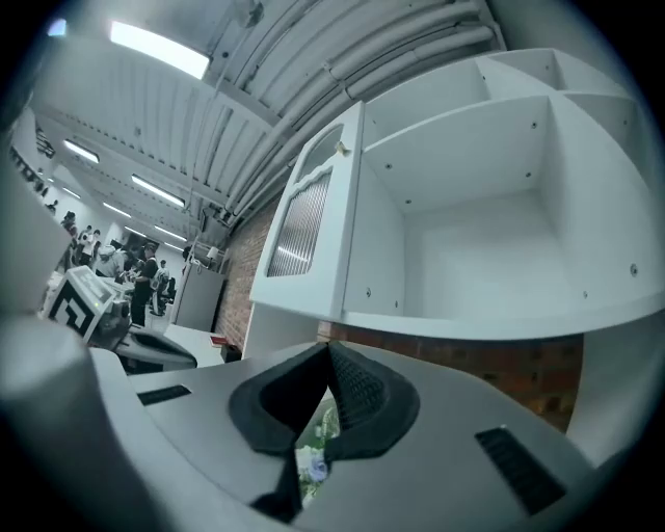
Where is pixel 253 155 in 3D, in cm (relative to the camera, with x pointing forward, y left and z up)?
(166.9, 100.2, 139.2)

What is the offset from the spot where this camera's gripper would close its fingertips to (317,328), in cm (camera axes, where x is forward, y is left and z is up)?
(41.3, 4.0, -17.4)

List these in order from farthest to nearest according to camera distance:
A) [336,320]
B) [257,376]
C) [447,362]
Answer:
[447,362], [336,320], [257,376]

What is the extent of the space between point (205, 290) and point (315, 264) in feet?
7.69

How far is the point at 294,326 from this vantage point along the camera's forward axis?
45.6 cm

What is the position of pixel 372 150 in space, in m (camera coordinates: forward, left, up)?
(0.270, -0.083, 0.227)

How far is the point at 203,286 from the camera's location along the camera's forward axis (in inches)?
70.47

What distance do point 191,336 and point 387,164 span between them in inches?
77.30

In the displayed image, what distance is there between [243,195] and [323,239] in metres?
2.37

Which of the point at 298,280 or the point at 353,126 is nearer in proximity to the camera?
the point at 298,280

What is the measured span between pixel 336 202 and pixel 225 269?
9.245ft

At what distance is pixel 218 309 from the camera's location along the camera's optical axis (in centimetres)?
197.9

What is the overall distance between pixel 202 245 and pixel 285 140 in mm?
2192

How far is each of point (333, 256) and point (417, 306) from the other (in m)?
0.27

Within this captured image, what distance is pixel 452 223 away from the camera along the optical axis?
1.109 ft

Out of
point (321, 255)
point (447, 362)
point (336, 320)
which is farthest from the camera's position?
point (447, 362)

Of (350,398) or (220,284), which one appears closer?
(350,398)

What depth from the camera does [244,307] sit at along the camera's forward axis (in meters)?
1.25

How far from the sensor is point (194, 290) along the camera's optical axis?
1.70 meters

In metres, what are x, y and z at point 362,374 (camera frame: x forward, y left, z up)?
(0.069, -0.016, -0.056)

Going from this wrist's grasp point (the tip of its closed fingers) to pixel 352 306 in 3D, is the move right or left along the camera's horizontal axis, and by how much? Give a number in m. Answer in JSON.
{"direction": "right", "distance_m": 0.036}

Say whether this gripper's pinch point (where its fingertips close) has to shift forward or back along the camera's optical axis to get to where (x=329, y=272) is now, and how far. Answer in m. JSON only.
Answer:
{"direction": "forward", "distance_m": 0.096}

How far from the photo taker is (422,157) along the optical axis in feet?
0.84

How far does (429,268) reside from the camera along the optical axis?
0.35 m

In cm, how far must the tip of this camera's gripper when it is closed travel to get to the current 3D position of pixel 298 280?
14.9

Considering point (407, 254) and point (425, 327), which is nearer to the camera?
point (425, 327)

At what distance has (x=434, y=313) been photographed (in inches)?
12.22
